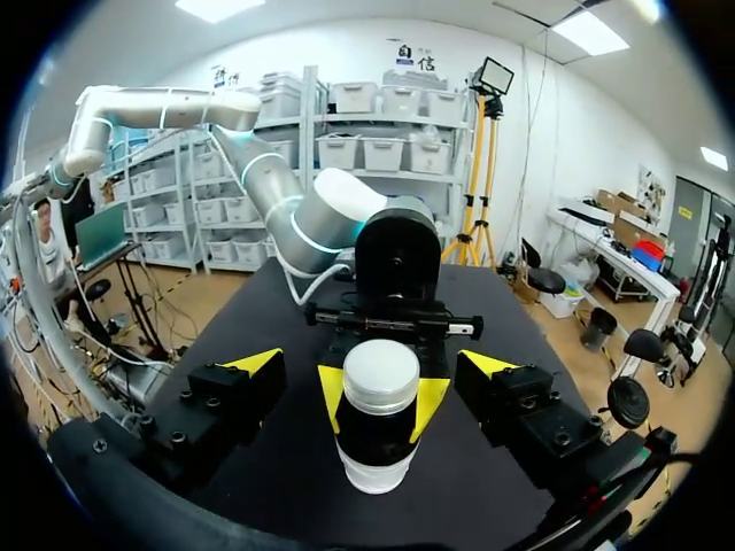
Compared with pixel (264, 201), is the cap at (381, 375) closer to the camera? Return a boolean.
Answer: true
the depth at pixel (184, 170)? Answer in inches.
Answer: 65in
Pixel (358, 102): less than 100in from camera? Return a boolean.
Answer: true
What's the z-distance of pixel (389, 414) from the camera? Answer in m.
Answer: 0.11m
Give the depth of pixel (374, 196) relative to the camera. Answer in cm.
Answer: 35cm
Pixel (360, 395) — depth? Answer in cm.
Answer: 10cm
